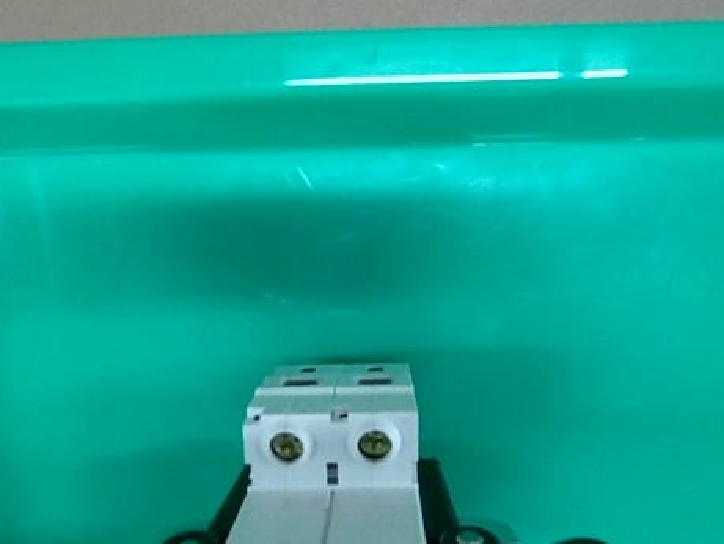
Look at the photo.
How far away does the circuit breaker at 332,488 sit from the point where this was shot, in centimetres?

13 cm

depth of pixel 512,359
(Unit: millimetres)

176 mm

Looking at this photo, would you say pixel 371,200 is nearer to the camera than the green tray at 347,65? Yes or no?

no

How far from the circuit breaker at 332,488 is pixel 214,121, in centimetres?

9 cm

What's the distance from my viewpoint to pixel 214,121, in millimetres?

153 mm

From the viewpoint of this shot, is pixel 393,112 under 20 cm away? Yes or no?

yes

